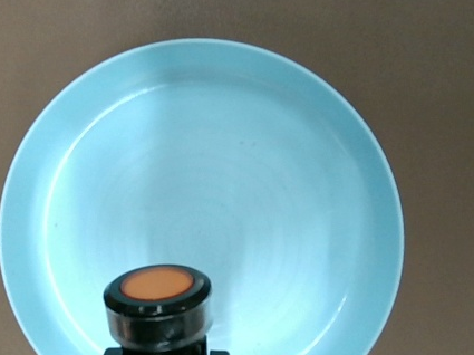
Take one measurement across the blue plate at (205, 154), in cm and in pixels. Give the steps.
Actual size ~ 18.3 cm
Edge pixels: (3, 194), (402, 249)
Size in pixels = sqrt((402 - 3)**2 + (249 - 194)**2) = 403 px
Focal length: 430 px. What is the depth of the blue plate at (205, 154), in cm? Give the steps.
Distance from the camera = focal length * actual size / size in pixels = 430 * 18.3 / 403 = 19.5 cm
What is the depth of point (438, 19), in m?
0.193
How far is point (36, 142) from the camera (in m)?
0.196
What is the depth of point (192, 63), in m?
0.191
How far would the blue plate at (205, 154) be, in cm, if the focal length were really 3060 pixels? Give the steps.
Distance from the camera = focal length * actual size / size in pixels = 3060 * 18.3 / 403 = 139.0 cm
